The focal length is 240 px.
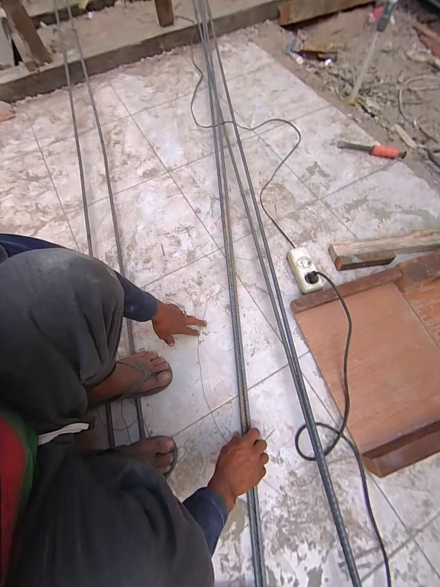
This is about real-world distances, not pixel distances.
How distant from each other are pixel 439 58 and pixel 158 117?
1532mm

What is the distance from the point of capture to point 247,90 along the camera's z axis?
3.589ft

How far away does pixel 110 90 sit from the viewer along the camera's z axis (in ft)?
3.828

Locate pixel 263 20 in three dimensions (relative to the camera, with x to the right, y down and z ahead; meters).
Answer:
(0.242, -1.515, 1.325)

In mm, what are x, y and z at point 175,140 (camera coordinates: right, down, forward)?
(-187, -634, 993)

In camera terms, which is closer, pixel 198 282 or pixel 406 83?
pixel 198 282

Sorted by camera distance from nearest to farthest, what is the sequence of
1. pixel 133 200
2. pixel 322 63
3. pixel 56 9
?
1. pixel 133 200
2. pixel 322 63
3. pixel 56 9

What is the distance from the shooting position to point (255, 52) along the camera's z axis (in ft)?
4.064

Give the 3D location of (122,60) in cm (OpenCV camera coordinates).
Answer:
(-49.5, -117.9, 121.1)

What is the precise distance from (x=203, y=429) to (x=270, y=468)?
0.171 metres

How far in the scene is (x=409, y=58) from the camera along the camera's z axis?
1.279 meters

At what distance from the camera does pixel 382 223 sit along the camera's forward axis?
789 millimetres

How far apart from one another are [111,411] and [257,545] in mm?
416

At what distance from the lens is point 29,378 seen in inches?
9.87

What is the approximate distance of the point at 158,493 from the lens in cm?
26.0

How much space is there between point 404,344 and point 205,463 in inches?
22.79

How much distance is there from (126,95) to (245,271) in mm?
1103

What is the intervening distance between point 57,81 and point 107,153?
58.7 cm

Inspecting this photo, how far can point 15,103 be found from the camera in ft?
3.678

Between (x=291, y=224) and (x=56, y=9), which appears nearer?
(x=291, y=224)

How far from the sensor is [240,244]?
2.535 feet

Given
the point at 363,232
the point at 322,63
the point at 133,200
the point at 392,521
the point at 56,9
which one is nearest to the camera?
the point at 392,521

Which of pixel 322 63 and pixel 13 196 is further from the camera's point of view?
pixel 322 63
